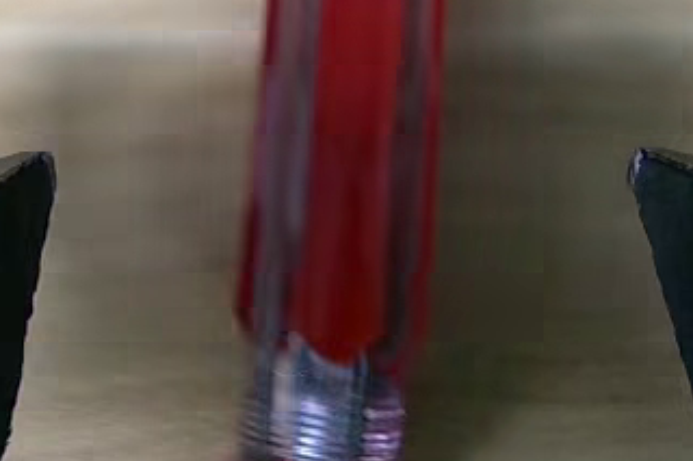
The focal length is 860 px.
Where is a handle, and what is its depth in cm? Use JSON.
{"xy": [343, 208], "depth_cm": 9.9}
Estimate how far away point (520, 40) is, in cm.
12.0
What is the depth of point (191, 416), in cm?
11.1
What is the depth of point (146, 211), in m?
0.116
